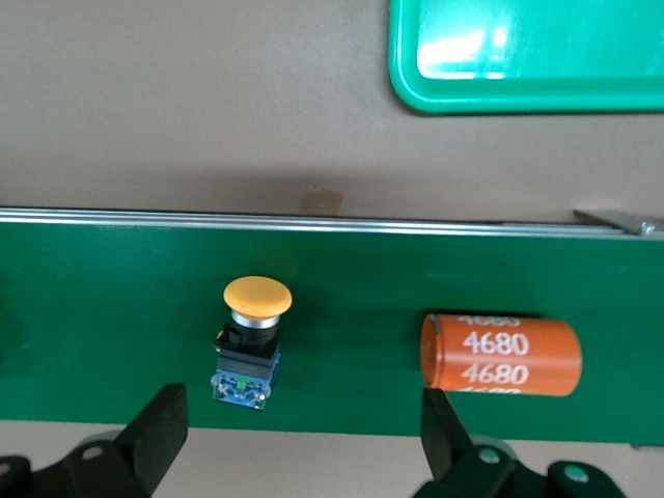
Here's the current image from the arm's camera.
Horizontal centring requires the green tray at pixel (475,56) to move toward the left.
To place the green tray at pixel (475,56) at the yellow button, the robot would have to move it horizontally to the left in the image.
For the green tray at pixel (475,56) versus the yellow button in the camera frame, the vertical direction is up.
